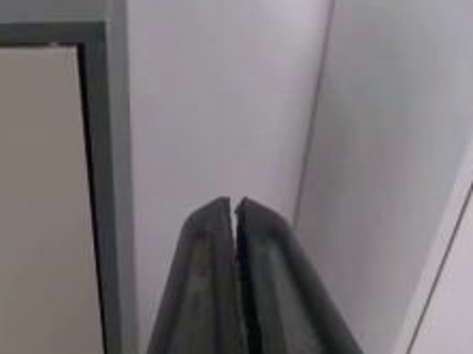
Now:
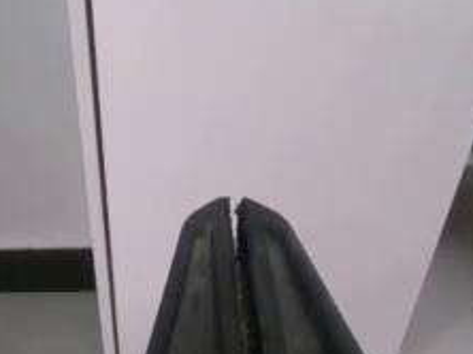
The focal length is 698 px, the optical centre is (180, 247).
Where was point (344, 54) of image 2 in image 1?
out of view
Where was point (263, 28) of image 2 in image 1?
out of view
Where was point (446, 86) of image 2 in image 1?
out of view
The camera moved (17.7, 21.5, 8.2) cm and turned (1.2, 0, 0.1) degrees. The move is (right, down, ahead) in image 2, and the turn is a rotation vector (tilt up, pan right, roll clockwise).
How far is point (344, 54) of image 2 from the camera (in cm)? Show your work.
In image 1: out of view, so can't triangulate
Depth by eye: about 36.7 cm
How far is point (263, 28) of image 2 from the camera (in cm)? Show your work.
In image 1: out of view, so can't triangulate
Depth by eye: about 35.5 cm
